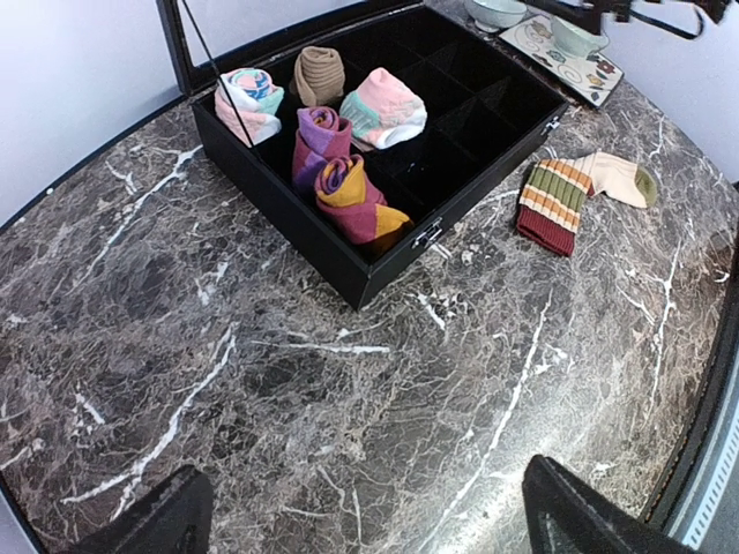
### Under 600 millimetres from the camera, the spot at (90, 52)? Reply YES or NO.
YES

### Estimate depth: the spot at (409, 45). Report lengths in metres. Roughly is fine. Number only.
0.46

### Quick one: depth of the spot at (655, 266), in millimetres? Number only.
412

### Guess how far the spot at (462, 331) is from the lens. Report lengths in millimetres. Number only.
348

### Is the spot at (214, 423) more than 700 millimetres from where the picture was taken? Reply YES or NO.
NO

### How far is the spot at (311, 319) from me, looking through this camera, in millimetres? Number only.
337

